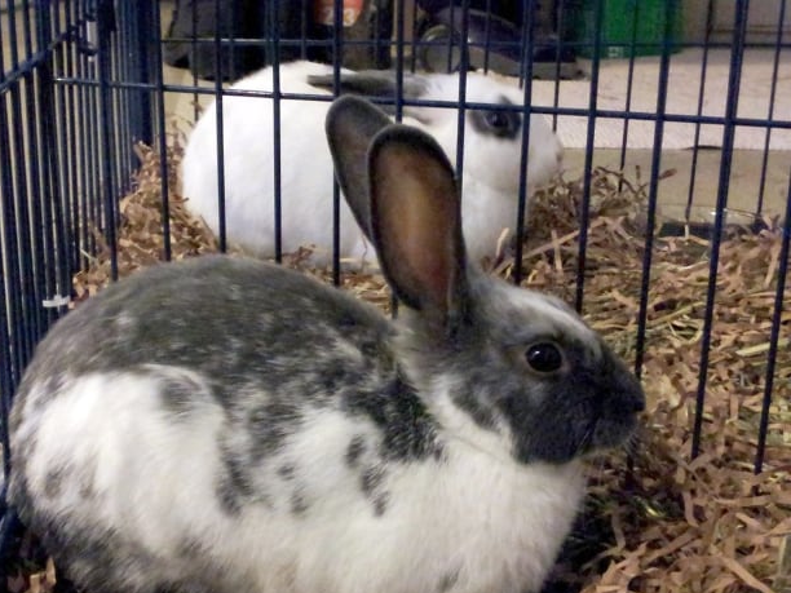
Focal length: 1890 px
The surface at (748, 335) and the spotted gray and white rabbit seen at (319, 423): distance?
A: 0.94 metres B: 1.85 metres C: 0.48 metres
C

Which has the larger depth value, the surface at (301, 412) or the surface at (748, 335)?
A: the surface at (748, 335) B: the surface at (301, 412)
A

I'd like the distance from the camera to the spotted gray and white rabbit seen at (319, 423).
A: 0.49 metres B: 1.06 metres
B

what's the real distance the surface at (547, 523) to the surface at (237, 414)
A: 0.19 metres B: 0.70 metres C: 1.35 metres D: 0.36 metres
A

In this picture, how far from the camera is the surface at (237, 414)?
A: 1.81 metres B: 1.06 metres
B

